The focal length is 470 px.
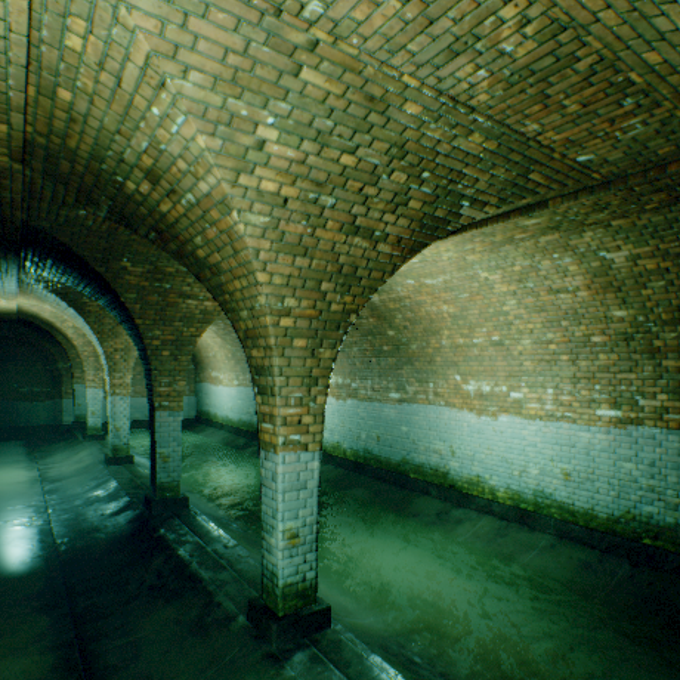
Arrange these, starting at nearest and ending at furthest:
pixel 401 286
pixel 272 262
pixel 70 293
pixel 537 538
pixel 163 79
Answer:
pixel 163 79, pixel 272 262, pixel 537 538, pixel 401 286, pixel 70 293

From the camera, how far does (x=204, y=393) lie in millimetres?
22609

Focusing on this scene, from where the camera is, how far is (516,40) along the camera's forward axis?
8.61ft

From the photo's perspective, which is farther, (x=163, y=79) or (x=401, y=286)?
(x=401, y=286)

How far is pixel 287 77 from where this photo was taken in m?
2.94

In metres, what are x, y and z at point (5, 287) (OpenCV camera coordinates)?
(-7.11, -1.04, 11.05)

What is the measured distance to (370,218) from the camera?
4.09 metres

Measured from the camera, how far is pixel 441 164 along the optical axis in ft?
12.5

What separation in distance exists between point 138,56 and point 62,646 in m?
5.77

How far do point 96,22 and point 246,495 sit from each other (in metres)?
10.3

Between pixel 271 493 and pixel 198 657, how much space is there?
68.9 inches

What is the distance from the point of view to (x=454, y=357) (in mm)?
9116

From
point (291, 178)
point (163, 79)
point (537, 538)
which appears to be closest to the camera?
point (163, 79)

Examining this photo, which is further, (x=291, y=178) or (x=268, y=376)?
(x=268, y=376)

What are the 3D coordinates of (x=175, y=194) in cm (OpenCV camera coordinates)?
(-127, -112, 401)

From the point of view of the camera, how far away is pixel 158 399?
8.67 meters

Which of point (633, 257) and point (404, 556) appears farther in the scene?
point (404, 556)

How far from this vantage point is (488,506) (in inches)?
324

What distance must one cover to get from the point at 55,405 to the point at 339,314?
2030 cm

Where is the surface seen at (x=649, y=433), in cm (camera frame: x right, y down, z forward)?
(431, 130, 609)

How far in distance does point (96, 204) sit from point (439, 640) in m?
5.74

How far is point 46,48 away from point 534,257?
18.2ft

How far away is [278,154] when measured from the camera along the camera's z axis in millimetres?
3405
